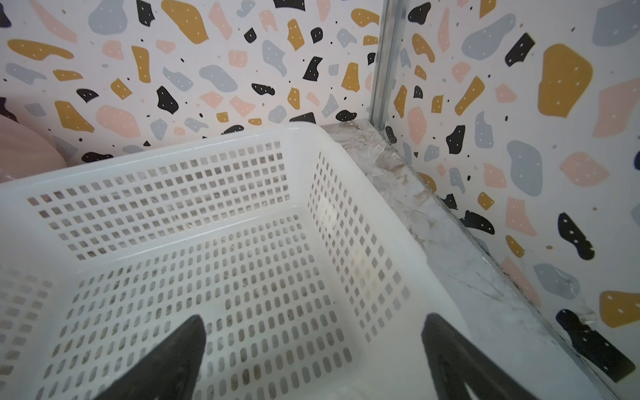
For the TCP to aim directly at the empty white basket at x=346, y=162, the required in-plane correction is 3 centimetres right and 2 centimetres up.
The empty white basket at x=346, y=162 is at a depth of 21 centimetres.
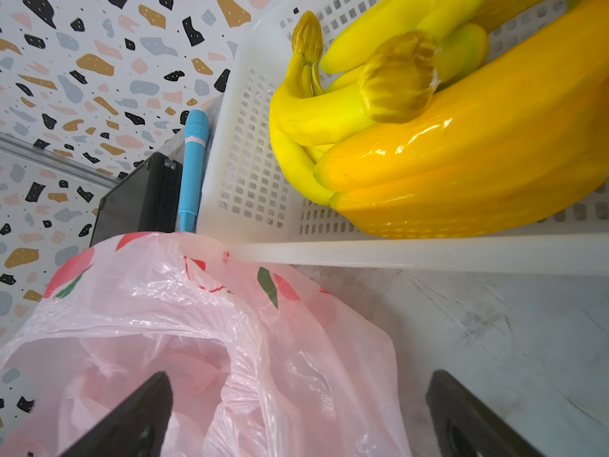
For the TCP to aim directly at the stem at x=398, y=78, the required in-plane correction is 4 centimetres right and 9 centimetres up.
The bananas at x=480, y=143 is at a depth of 14 centimetres.
